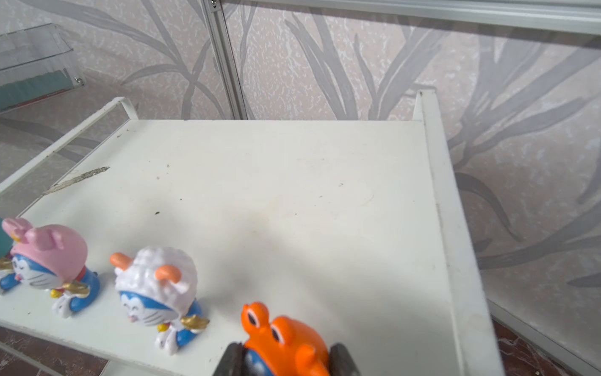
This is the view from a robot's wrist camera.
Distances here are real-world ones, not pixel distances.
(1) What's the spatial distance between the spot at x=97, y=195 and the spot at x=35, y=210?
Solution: 0.047 metres
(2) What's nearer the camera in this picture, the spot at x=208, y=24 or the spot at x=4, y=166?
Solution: the spot at x=4, y=166
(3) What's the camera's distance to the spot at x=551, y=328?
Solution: 0.430 metres
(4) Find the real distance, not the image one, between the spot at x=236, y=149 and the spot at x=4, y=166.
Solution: 0.580 metres
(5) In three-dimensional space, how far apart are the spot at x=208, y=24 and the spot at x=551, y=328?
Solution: 0.822 metres
